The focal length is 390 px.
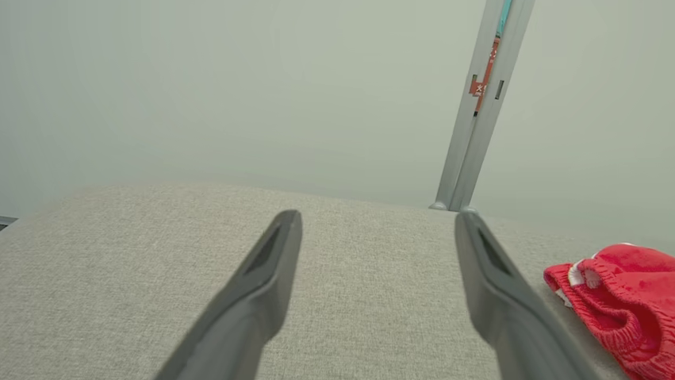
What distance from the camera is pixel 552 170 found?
74.8 centimetres

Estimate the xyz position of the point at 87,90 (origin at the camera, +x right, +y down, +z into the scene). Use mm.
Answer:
(-453, -180, 729)

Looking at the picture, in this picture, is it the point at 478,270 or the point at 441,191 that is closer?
the point at 478,270

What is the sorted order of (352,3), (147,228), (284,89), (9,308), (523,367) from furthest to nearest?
(284,89)
(352,3)
(147,228)
(9,308)
(523,367)

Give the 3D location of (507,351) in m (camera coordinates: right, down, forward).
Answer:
(0.032, 0.031, 0.070)

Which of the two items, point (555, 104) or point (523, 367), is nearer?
point (523, 367)

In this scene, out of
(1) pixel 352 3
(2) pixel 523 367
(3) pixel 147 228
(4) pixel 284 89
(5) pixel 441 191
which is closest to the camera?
(2) pixel 523 367

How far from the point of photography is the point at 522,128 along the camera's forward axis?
2.357ft

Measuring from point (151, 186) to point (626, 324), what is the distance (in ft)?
1.552

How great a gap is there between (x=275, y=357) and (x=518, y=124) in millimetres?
650

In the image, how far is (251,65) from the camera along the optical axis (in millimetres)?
697

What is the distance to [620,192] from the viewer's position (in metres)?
0.759

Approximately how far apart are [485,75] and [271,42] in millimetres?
383

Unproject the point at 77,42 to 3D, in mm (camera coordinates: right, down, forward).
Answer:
(-449, -256, 694)

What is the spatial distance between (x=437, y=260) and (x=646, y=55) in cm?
62.6

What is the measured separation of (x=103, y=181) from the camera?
803 millimetres

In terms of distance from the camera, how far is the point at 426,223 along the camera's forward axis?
0.440 m

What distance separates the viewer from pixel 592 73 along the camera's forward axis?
668 millimetres

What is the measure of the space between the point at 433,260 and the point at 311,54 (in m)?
0.464

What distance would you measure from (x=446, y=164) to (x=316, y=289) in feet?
1.725

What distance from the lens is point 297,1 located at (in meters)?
0.651

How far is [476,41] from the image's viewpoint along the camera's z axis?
66.1 centimetres

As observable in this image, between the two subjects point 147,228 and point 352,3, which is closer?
point 147,228
